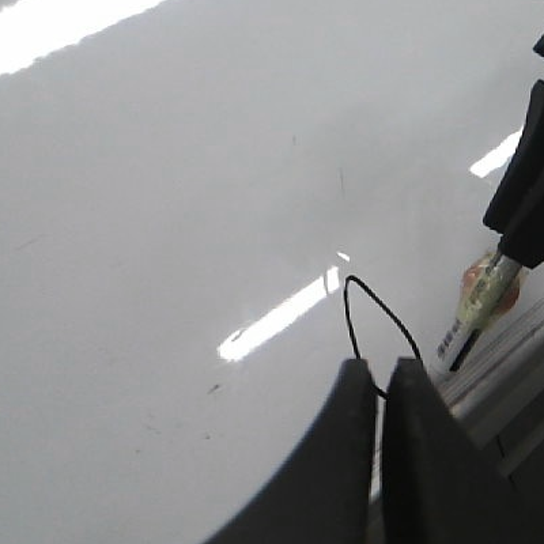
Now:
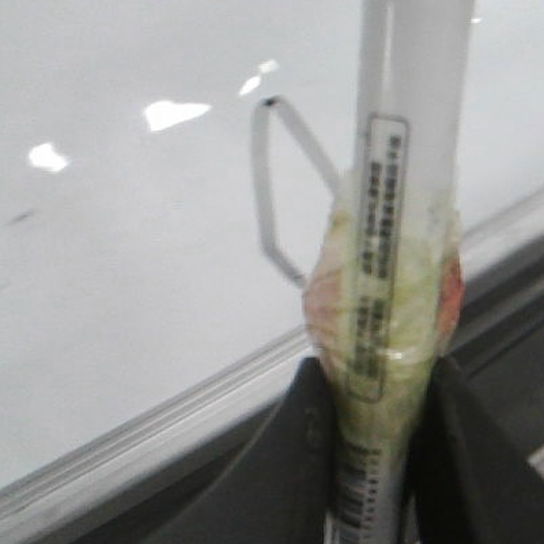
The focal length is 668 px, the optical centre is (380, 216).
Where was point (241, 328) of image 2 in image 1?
hidden
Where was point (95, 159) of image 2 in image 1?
[250, 342]
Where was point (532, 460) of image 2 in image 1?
out of view
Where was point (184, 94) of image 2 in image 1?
[294, 289]
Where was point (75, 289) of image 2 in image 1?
[252, 428]
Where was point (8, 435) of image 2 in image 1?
hidden
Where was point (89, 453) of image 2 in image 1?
out of view
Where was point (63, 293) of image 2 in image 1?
[245, 433]
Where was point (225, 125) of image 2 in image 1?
[322, 303]
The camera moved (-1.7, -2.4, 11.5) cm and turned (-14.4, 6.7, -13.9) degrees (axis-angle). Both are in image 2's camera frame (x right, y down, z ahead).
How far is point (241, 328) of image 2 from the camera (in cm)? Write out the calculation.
In image 1: hidden, so can't triangulate
Depth ~ 23.5 cm
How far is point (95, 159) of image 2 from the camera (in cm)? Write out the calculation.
In image 1: (250, 342)
Lens distortion: small
Without the rotation = (250, 342) rotated by (14.4, -6.7, 13.9) degrees = (162, 130)
Parallax in x = 162 - 95 = 67 px
Pixels from centre = 162 - 380 = -218 px
Depth = (focal length * move right - pixels from centre * move ahead) / parallax = (668 * (-1.7) - (-218) * 11.5) / 67 = (-1135.6 - (-2507)) / 67 = 1371.4 / 67 = 20.5 cm
